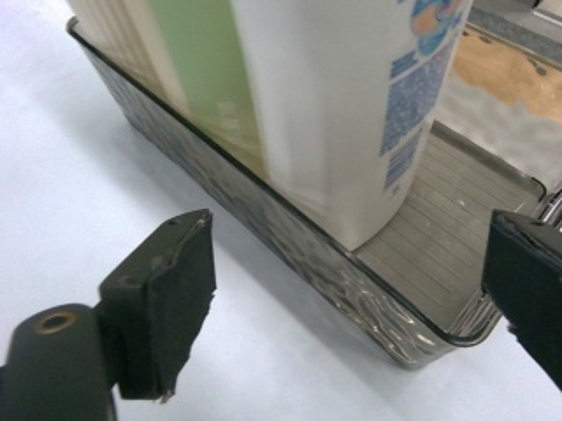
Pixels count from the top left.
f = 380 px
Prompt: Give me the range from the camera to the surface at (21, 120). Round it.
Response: 30 centimetres

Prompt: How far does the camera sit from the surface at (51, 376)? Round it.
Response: 6 centimetres

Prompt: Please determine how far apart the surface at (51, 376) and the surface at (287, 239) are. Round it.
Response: 13 centimetres

